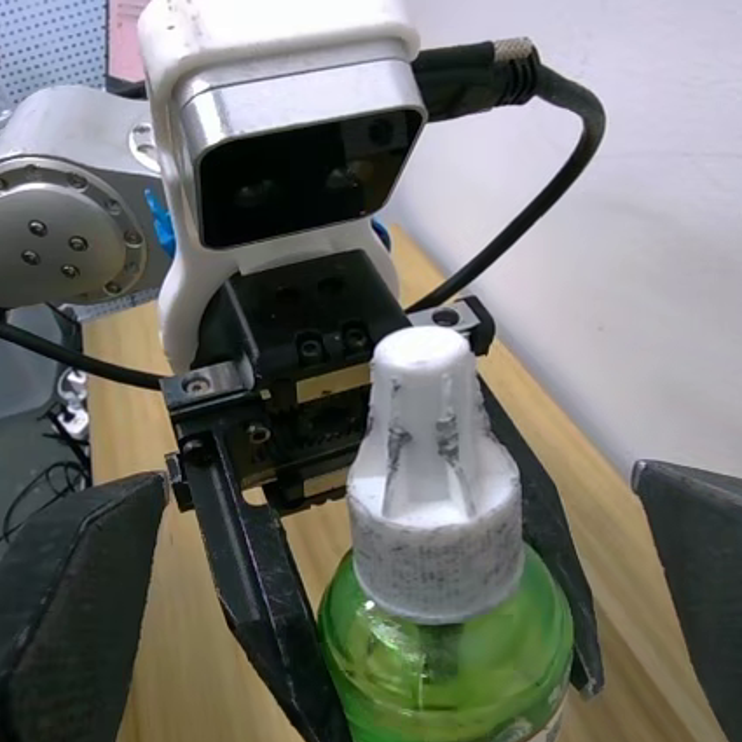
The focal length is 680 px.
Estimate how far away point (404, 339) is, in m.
0.093
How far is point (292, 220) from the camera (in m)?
0.136
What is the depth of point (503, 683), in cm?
10.9
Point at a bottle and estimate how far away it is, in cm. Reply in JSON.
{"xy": [444, 618], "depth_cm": 10.5}
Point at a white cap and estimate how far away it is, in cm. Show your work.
Position in the image: (433, 479)
Edges: (350, 478), (517, 471)
Apparent size = √((517 − 350)² + (478 − 471)²) = 167 px
True size ≈ 2.5 cm
Depth = focal length × true size ÷ apparent size = 680 × 2.5 ÷ 167 = 10.2 cm
